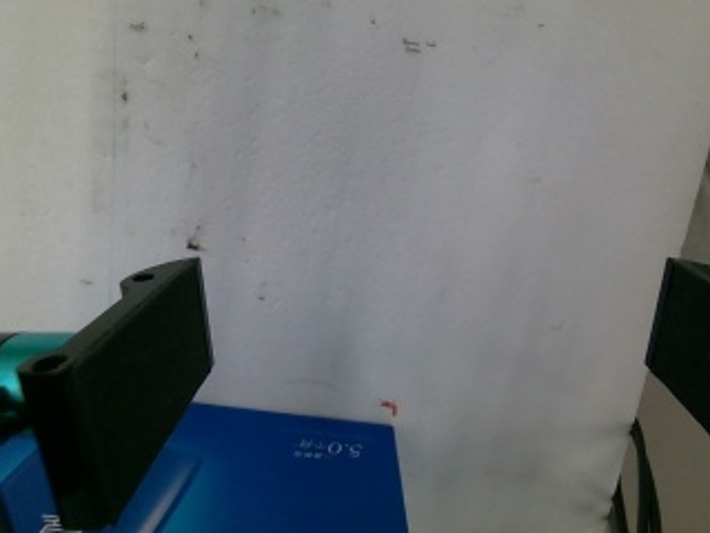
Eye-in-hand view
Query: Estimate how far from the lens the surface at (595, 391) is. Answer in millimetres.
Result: 270 mm
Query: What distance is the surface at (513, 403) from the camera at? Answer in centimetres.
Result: 27.0 cm
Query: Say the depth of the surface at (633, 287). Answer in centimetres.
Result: 25.7 cm
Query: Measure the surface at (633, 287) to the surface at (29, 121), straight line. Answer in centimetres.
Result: 31.8 cm
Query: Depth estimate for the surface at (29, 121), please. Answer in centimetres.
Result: 23.5 cm
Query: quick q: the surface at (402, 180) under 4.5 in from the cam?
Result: no
